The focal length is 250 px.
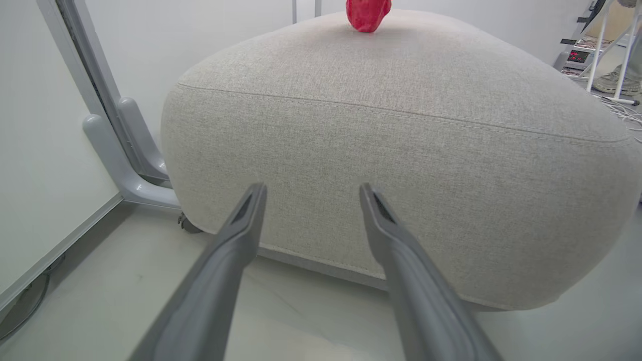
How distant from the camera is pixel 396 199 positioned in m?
0.24

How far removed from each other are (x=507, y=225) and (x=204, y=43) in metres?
0.79

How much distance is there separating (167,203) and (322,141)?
417mm

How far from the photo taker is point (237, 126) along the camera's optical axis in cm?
26.3

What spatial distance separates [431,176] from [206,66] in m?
0.29

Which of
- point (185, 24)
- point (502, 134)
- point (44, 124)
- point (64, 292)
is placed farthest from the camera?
point (185, 24)

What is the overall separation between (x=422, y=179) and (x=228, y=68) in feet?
0.81

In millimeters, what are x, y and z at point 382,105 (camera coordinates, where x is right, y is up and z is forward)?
(59, 63, 230)

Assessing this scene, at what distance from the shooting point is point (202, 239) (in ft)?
1.67

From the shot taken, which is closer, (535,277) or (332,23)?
(535,277)

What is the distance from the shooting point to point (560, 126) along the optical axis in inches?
7.99

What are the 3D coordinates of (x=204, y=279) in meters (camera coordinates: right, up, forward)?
(-0.031, -0.029, 0.065)

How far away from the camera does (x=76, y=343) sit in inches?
13.72

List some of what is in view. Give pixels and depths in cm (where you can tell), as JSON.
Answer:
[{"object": "garment", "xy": [367, 14]}, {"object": "seat", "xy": [402, 150], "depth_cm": 22.4}, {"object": "grey metal bracket", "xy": [125, 171], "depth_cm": 49.8}]

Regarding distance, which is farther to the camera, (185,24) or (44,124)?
(185,24)

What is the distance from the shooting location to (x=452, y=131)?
8.44 inches

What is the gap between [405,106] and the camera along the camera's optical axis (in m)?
0.23

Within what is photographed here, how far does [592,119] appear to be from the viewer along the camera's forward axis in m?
0.21
